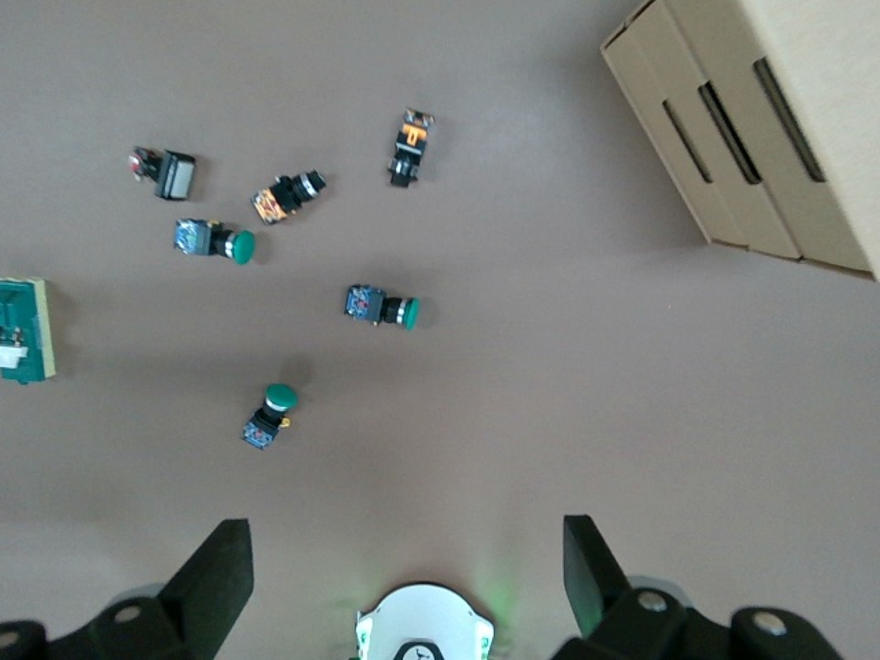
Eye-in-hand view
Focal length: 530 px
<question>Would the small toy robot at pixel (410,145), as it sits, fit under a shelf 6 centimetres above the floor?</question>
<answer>yes</answer>
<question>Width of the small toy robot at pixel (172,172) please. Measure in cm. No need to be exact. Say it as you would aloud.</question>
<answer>four centimetres</answer>
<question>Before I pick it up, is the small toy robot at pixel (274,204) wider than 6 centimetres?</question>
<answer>no</answer>
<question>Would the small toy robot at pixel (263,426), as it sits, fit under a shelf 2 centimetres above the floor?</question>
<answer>no</answer>
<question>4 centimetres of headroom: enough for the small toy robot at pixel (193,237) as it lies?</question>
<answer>yes</answer>
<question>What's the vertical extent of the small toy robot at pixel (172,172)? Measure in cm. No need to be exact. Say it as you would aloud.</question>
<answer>three centimetres</answer>
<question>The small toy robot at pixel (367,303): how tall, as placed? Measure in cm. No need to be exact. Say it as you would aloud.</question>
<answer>three centimetres</answer>
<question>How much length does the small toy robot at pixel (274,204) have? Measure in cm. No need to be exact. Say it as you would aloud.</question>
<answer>eight centimetres</answer>
